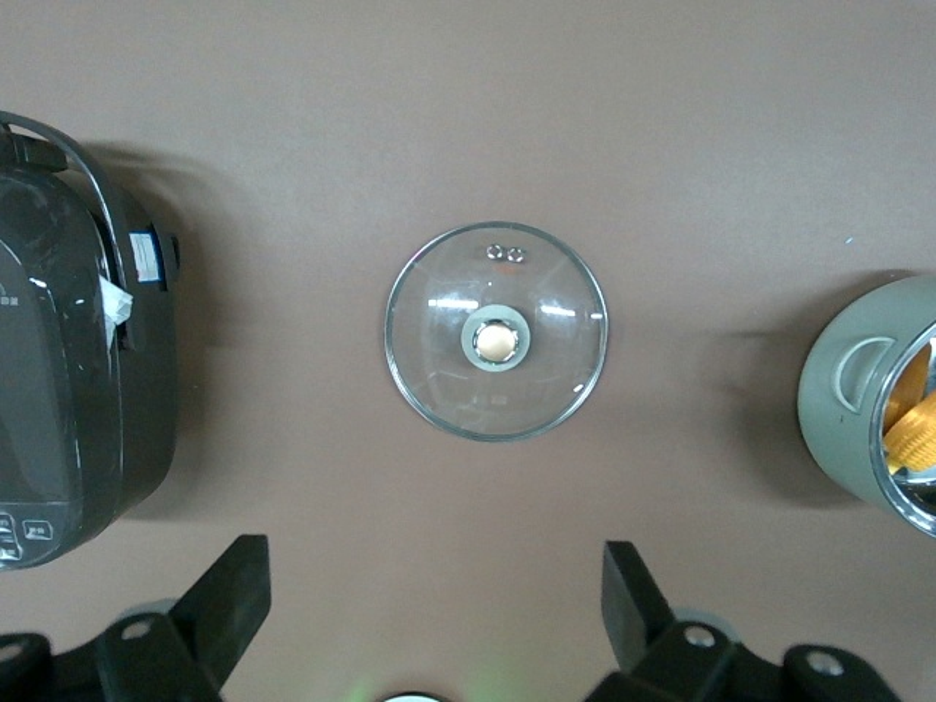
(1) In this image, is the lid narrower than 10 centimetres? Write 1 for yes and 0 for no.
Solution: 0
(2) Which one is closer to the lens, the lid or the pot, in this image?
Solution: the pot
